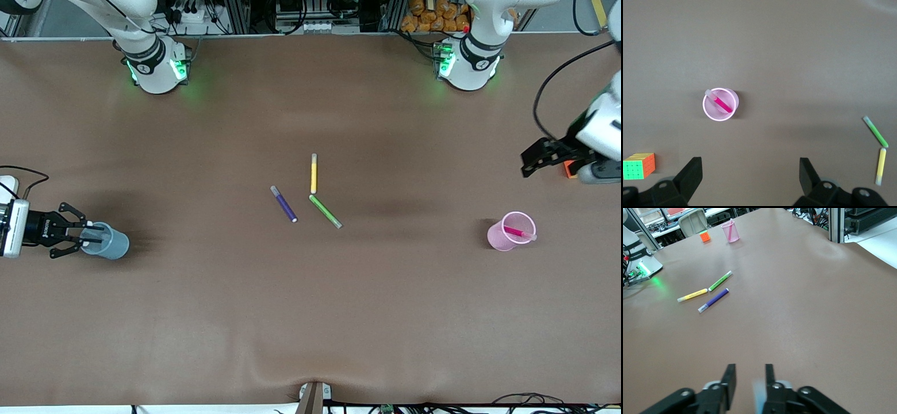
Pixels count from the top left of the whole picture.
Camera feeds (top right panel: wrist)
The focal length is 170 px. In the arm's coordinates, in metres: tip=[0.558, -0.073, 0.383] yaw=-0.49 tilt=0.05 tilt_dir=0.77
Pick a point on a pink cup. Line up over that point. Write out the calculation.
Pink cup: at (705, 110)
Spot straight below the gripper: (756, 118)
Gap right in the picture ~ -0.137 m
Gap up in the picture ~ 0.039 m
Picture right, in the arm's axes = (cos(yaw), sin(yaw)) = (cos(-0.49), sin(-0.49)) = (0.882, -0.471)
Picture up, in the arm's axes = (-sin(yaw), cos(yaw)) = (0.471, 0.882)
Move = gap right * picture right + gap up * picture up = -0.137 * (0.882, -0.471) + 0.039 * (0.471, 0.882) = (-0.102, 0.099) m
New position = tip + move = (0.558, -0.073) + (-0.102, 0.099) = (0.456, 0.026) m
Length of the move = sqrt((-0.102)**2 + 0.099**2) = 0.142 m
Already lined up (within 0.02 m)? 0.142 >= 0.02, so no
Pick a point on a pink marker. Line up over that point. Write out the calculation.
Pink marker: at (722, 104)
Spot straight below the gripper: (756, 118)
Gap right in the picture ~ -0.096 m
Gap up in the picture ~ 0.053 m
Picture right, in the arm's axes = (cos(yaw), sin(yaw)) = (cos(-0.49), sin(-0.49)) = (0.882, -0.471)
Picture up, in the arm's axes = (-sin(yaw), cos(yaw)) = (0.471, 0.882)
Move = gap right * picture right + gap up * picture up = -0.096 * (0.882, -0.471) + 0.053 * (0.471, 0.882) = (-0.060, 0.092) m
New position = tip + move = (0.558, -0.073) + (-0.060, 0.092) = (0.498, 0.019) m
Length of the move = sqrt((-0.060)**2 + 0.092**2) = 0.110 m
Already lined up (within 0.02 m)? 0.110 >= 0.02, so no
